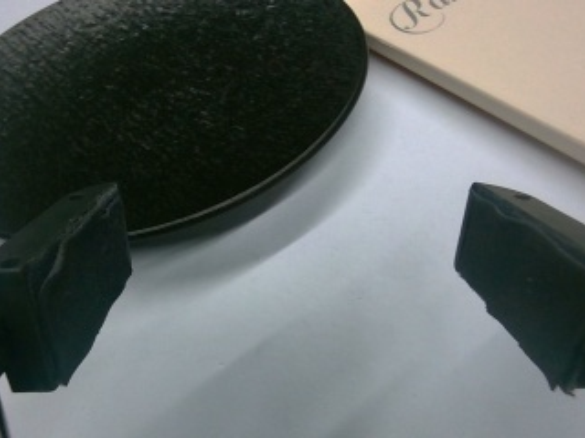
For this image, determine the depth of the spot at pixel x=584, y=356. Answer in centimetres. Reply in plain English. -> Roughly 6.9cm.
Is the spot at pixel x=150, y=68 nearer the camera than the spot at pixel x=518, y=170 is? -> no
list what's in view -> black plate, tan board with lettering, two gripper fingers, white surface
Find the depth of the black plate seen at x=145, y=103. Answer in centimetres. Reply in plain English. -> Around 18.6cm.
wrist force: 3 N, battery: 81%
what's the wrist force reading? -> The wrist force is 3 N.
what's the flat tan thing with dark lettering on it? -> It looks like a wooden or cardboard board, or maybe a box lid, only partly in view.
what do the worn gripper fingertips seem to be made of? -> dark rubber or foam
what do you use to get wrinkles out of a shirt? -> an iron or a steamer
